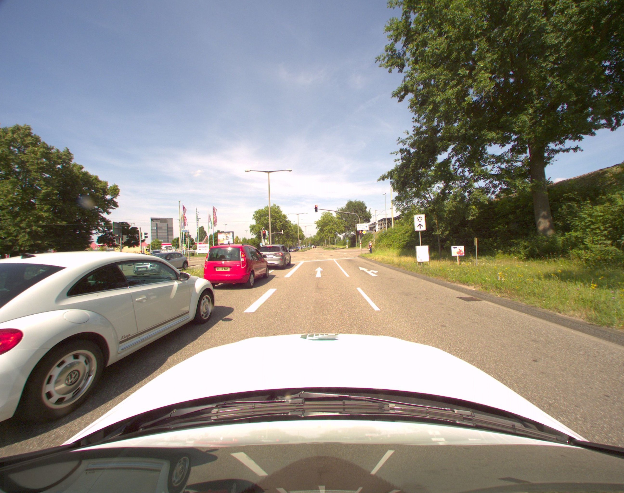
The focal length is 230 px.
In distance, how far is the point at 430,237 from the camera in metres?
22.7

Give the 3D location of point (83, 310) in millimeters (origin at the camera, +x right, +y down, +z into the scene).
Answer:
(-2382, 658, 2391)

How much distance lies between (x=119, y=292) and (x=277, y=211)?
212 feet

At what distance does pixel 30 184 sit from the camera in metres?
36.4

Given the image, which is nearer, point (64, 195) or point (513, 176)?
point (513, 176)

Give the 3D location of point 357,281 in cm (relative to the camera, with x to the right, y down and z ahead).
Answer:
(173, 148, 976)

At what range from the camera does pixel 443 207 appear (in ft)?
41.4

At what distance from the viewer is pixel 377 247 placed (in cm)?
3305

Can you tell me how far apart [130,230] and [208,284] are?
211ft

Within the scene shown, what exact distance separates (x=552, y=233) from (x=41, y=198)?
198 ft

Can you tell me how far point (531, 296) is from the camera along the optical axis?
17.7 ft

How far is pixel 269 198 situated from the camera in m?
26.7

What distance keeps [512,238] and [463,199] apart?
693 cm

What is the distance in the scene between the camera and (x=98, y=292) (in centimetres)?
260

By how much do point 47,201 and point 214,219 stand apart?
26755 millimetres

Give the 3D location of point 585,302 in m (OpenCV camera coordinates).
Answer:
(5.33, 1.12, 4.62)

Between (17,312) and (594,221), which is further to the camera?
(594,221)

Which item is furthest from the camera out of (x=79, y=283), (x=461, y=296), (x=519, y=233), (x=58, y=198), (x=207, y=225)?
(x=207, y=225)

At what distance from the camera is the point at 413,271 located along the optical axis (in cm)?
1156

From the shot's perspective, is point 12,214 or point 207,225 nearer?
point 12,214

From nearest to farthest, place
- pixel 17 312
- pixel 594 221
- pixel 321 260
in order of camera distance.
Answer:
pixel 17 312 → pixel 594 221 → pixel 321 260

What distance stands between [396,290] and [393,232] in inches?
1088

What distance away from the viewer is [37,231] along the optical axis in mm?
37726
